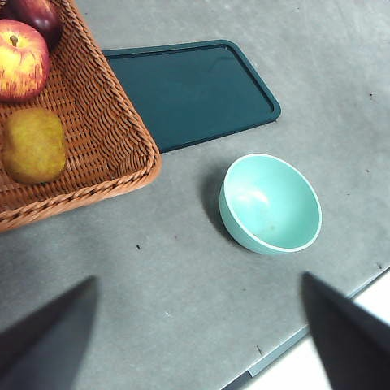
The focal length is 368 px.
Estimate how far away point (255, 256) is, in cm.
42.2
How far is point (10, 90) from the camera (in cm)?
35.5
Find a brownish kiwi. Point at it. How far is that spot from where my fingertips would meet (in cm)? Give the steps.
Where the fingertips would meet: pixel (203, 284), depth ≈ 12.3 cm
Brownish kiwi: pixel (34, 146), depth ≈ 32.2 cm
Forward = object depth - fingertip depth = 32.2 - 12.3 = 19.9 cm
Right of the fingertips ≈ -14.6 cm
Down from the fingertips ≈ -7.2 cm
Total distance = sqrt(forward^2 + right^2 + down^2) = sqrt(19.9^2 + (-14.6)^2 + (-7.2)^2) = 25.7 cm
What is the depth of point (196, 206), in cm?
42.6
